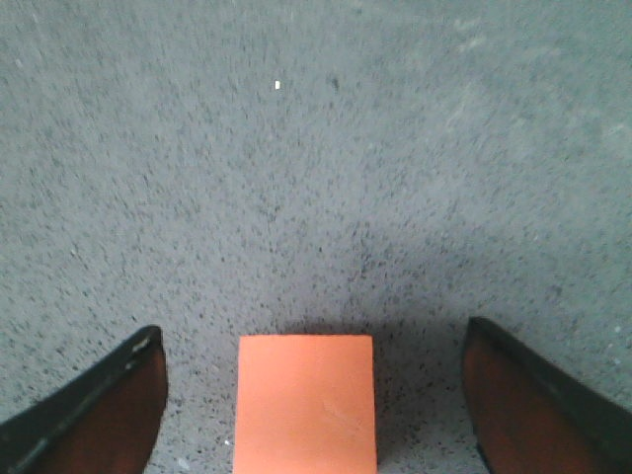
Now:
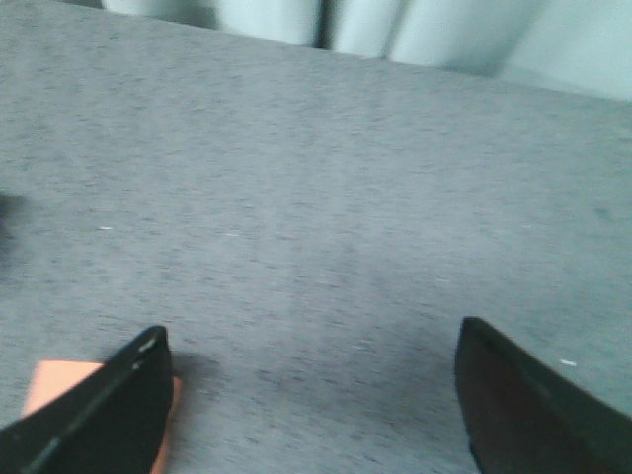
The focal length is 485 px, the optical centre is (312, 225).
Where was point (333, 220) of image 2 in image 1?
[36, 136]
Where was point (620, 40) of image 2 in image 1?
out of view
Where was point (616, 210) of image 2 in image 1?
[345, 77]
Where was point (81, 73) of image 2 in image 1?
out of view
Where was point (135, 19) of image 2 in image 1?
out of view
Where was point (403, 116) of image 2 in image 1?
[121, 20]
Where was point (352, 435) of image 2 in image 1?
[42, 349]
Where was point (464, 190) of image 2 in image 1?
[185, 83]
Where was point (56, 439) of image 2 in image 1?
on the gripper
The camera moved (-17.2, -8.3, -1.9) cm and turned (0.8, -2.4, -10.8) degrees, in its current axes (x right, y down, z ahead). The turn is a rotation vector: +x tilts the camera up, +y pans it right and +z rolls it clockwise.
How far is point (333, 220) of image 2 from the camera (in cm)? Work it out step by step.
In image 1: (36, 136)
Lens distortion: small
Without the rotation = (36, 136) rotated by (-0.8, 2.4, 10.8) degrees = (83, 98)
Shift in x = 83 - 333 = -250 px
Pixels from centre = 83 - 312 = -229 px
Depth = (focal length * move right - pixels from centre * move ahead) / shift = (485 * (-17.2) - (-229) * (-1.9)) / (-250) = (-8342 - 435.1) / (-250) = -8777.1 / (-250) = 35.1 cm
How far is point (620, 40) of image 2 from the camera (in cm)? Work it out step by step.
In image 1: out of view, so can't triangulate
Estimated depth ~ 37.0 cm
